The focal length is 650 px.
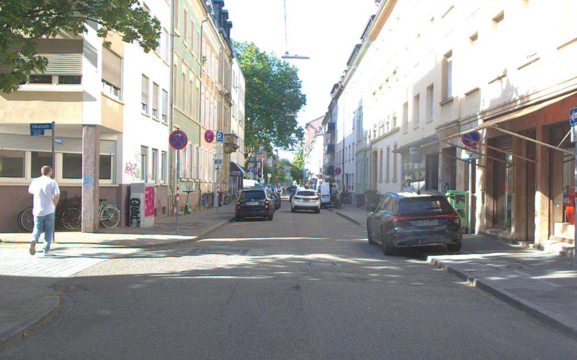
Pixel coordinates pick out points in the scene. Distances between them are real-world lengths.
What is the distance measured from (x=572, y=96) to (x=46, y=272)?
1100 centimetres

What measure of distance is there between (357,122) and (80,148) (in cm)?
3943

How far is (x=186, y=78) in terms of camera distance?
35440 mm

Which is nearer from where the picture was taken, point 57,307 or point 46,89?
point 57,307

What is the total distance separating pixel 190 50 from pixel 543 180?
2495cm

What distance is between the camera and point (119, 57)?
72.5ft

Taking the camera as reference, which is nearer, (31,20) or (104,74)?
(31,20)

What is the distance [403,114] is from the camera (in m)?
34.2

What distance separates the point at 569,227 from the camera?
14.7m

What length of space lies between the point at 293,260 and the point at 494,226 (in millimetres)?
8756

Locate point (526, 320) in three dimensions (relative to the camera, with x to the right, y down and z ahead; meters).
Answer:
(2.88, 1.62, 7.85)

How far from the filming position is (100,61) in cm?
1956

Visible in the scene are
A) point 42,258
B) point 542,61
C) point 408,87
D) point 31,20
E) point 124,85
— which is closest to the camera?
point 42,258

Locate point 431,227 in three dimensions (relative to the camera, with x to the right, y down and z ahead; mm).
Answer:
(3258, 1031, 14753)

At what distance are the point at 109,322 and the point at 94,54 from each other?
13.6m

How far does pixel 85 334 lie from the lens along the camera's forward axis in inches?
265

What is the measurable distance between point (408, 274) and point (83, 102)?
11825 millimetres

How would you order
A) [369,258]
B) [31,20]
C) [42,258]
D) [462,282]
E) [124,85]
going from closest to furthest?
[462,282], [42,258], [369,258], [31,20], [124,85]

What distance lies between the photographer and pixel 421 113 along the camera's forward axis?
29.4 meters

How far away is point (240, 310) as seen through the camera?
799 centimetres

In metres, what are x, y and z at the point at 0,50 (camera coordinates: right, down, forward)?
(-6.54, -2.81, 15.01)

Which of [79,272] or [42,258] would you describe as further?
[42,258]

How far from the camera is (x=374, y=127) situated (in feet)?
152
